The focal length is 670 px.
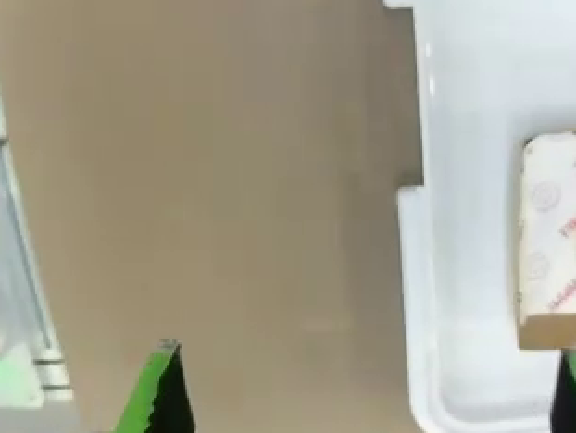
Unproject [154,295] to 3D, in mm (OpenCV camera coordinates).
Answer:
(-86, 50, 426)

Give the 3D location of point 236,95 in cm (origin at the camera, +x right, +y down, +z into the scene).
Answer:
(-3.0, -6.9, 38.0)

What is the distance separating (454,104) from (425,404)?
184 millimetres

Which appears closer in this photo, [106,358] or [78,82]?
[78,82]

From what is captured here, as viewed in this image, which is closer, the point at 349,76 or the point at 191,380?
the point at 349,76

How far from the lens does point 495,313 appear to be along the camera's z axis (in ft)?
1.29

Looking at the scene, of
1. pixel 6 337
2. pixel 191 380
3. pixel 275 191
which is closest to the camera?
pixel 275 191

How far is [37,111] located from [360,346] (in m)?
0.25

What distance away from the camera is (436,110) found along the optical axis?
1.184ft

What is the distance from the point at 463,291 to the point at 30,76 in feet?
0.96

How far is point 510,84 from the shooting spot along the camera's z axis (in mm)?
353

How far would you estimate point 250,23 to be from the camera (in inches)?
14.43

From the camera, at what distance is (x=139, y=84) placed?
0.38 meters

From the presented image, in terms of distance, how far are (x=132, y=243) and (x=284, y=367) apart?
0.413ft

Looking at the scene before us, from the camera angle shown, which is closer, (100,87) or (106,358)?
(100,87)

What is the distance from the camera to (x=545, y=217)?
0.36 meters

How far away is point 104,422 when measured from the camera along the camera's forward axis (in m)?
0.47

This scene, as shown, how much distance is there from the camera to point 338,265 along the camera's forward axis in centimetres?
40.6

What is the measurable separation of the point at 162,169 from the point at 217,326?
0.11 m

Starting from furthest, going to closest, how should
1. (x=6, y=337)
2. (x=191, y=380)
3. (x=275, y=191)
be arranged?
(x=6, y=337) → (x=191, y=380) → (x=275, y=191)

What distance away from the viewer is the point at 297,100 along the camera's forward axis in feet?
1.24

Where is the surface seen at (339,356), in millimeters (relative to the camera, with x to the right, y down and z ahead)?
(33, 90, 426)

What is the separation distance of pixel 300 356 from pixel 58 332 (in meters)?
0.17
